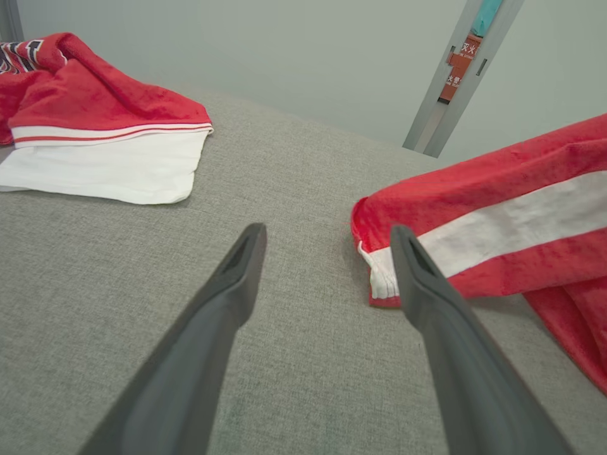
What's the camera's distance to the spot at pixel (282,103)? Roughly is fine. 74 cm
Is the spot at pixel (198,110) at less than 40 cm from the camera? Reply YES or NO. YES
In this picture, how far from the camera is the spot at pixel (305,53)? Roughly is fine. 67 cm
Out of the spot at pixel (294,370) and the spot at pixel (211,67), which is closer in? the spot at pixel (294,370)
